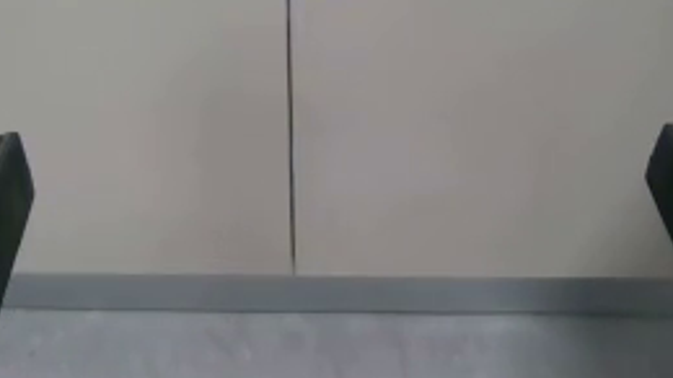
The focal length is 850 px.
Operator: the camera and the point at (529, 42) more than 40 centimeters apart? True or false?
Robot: True.
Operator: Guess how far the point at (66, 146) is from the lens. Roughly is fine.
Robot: Around 78 centimeters.
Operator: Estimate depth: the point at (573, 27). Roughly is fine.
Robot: Roughly 72 centimeters.
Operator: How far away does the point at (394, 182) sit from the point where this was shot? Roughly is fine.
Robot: It's roughly 82 centimeters from the lens.
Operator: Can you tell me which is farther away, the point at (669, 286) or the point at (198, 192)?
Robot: Probably the point at (669, 286).
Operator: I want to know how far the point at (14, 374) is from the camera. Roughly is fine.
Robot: I'd estimate 91 centimeters.
